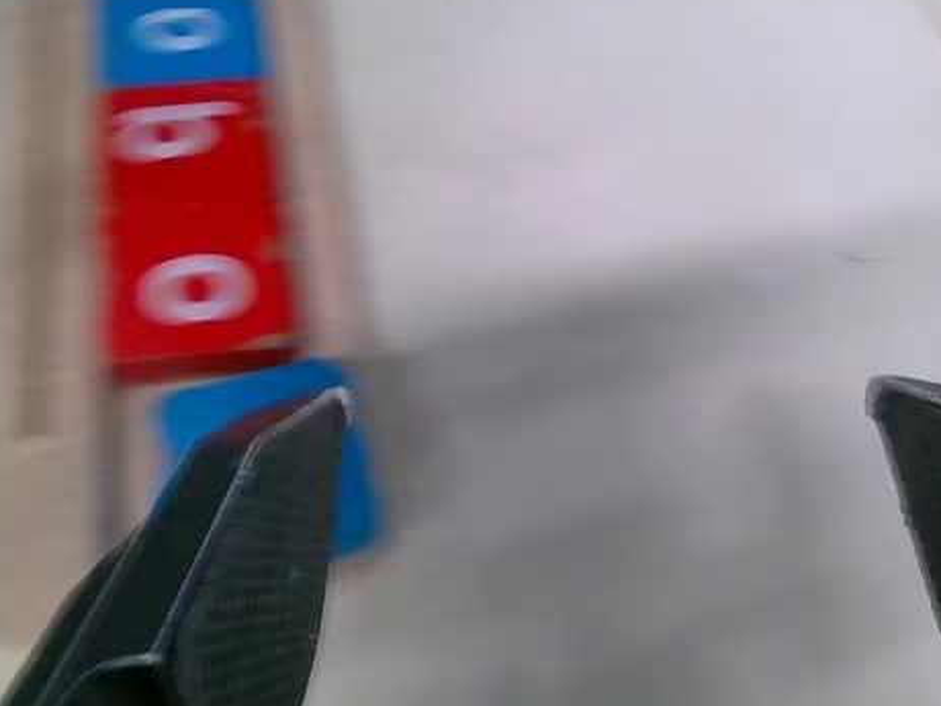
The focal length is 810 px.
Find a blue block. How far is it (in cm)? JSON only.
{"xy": [172, 29], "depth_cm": 16.7}
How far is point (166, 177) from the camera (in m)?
0.151
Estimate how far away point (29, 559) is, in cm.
12.2
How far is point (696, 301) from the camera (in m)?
0.169
